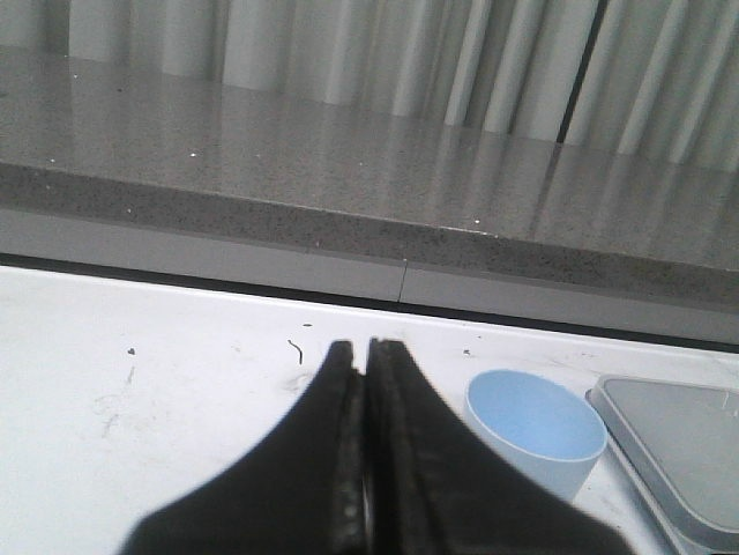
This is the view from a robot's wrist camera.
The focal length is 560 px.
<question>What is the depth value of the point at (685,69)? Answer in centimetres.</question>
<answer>Estimated at 115.5 centimetres.</answer>
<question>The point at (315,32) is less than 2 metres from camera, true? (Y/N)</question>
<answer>Y</answer>
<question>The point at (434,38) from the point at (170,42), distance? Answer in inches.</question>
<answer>I get 19.5 inches.</answer>
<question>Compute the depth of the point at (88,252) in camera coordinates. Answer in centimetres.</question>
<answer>Depth: 51.9 centimetres.</answer>
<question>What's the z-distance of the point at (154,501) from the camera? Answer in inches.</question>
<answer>Close to 12.2 inches.</answer>
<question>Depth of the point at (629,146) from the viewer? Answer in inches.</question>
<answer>Around 46.8 inches.</answer>
